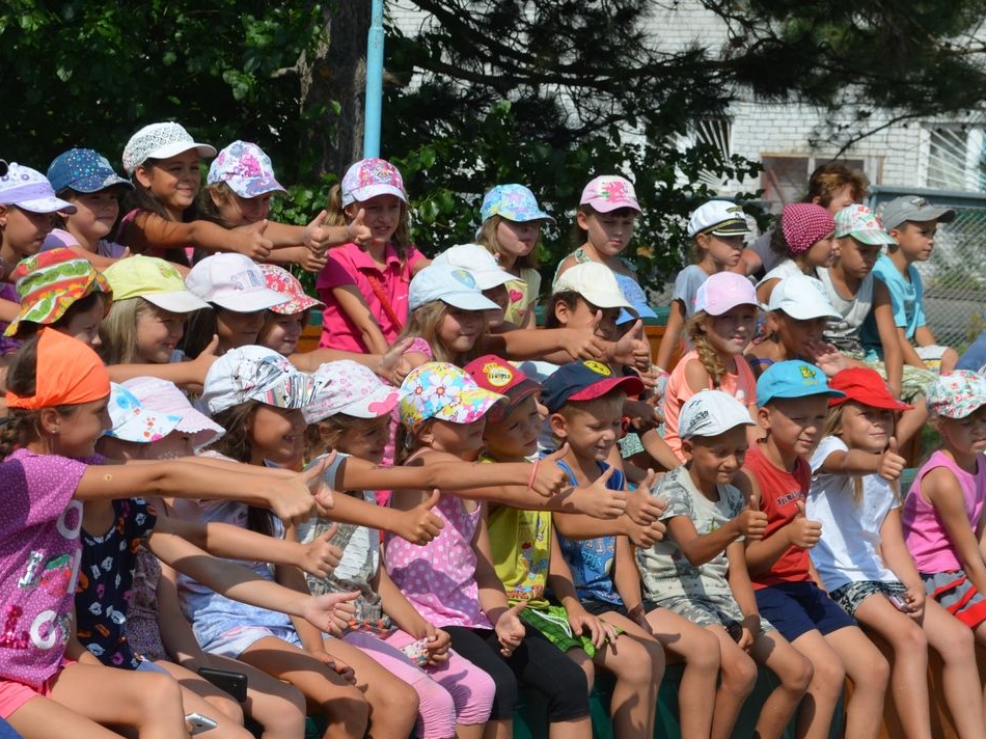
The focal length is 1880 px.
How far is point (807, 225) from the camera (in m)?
9.031
